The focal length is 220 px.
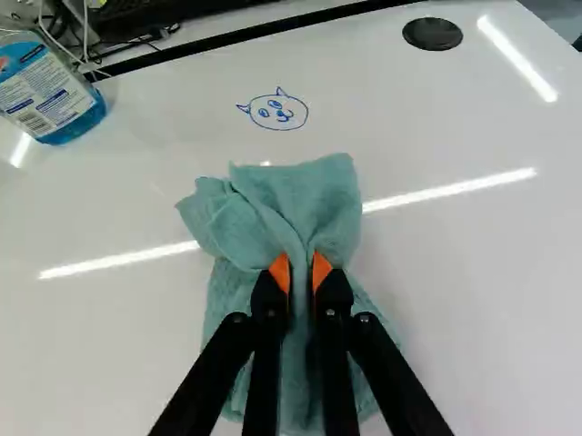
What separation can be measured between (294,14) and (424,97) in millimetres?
284

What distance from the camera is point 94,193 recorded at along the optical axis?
27.4 centimetres

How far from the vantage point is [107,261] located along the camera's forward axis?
23.6 cm

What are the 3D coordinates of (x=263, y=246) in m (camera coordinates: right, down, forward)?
(-0.029, 0.016, 0.172)

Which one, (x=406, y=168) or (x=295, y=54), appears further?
(x=295, y=54)

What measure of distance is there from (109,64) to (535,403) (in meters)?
0.71

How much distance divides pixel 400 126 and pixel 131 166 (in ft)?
1.15

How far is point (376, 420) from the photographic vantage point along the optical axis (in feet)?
0.53

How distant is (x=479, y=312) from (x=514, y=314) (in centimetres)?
2.9

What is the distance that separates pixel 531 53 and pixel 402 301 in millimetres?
416

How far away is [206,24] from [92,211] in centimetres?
38.5

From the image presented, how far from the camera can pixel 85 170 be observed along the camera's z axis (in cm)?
29.0

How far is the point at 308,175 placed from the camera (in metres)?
0.19

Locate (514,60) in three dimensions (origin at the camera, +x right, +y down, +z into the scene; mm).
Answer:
(305, -235, 294)

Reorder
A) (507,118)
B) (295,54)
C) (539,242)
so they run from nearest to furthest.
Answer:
(539,242) → (507,118) → (295,54)

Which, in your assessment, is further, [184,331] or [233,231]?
[184,331]

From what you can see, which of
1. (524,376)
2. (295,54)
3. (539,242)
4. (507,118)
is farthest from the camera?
(295,54)

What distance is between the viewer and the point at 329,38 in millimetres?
347

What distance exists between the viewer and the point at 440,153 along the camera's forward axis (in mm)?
248

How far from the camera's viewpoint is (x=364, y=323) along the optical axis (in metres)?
0.12

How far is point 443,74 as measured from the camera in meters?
0.29

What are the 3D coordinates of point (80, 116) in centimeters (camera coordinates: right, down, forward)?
(-31.4, -15.7, 30.2)

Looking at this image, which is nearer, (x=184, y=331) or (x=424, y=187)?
(x=184, y=331)
